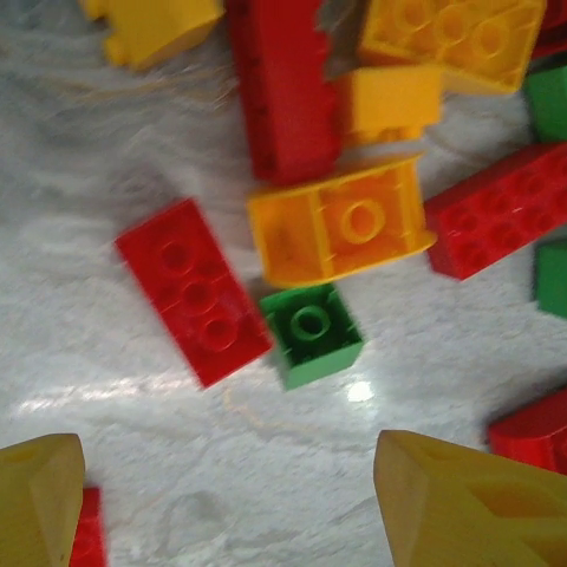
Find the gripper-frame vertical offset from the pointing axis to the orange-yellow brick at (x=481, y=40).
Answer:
8.0 centimeters up
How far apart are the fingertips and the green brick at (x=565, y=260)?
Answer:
18.7 centimeters
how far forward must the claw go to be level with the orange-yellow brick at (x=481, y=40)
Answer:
12.1 centimeters
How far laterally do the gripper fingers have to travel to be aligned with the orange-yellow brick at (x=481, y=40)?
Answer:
9.2 centimeters right
